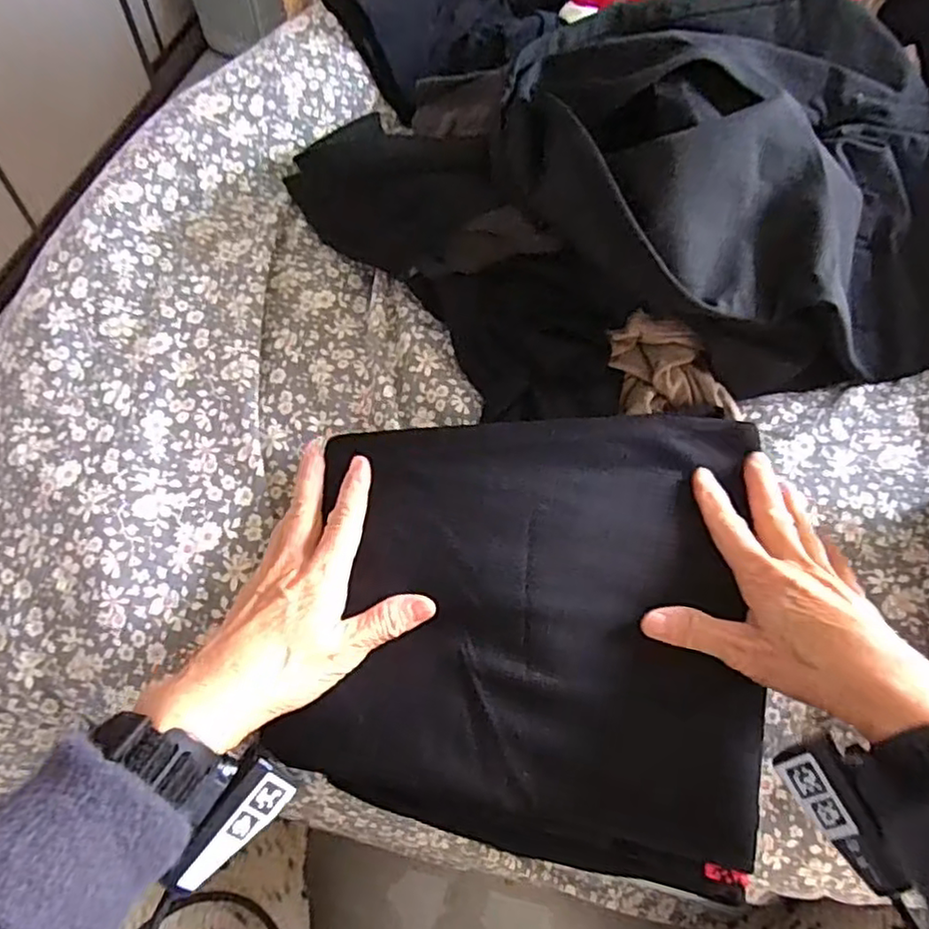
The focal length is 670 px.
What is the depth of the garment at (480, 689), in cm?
37.7
